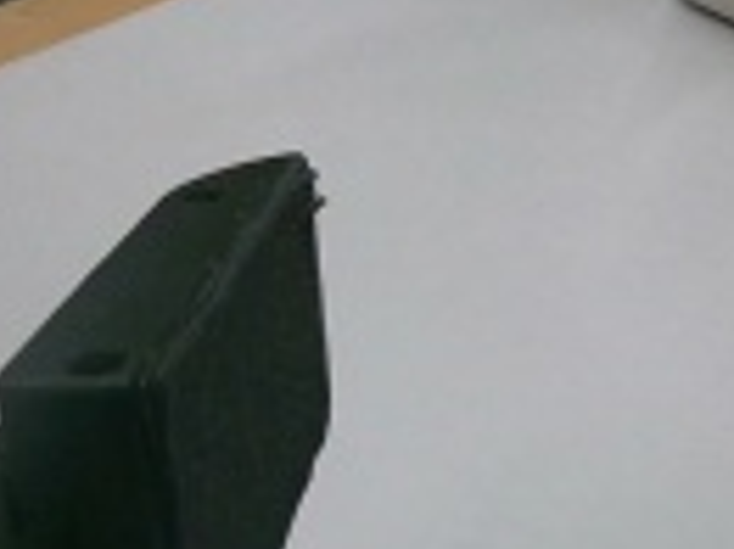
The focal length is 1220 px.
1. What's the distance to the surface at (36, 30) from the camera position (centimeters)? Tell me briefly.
The surface at (36, 30) is at a depth of 51 cm.
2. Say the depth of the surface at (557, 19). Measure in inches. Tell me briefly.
The distance between the lens and the surface at (557, 19) is 19 in.
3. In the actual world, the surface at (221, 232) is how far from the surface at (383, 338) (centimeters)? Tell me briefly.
As the crow flies, the surface at (221, 232) to the surface at (383, 338) is 26 cm.
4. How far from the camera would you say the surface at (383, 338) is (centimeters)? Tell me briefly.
From the viewpoint of this photo, the surface at (383, 338) is 35 cm away.
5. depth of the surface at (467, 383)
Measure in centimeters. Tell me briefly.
From where the picture was taken, the surface at (467, 383) is about 33 cm away.
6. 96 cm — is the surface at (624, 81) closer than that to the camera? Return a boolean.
True
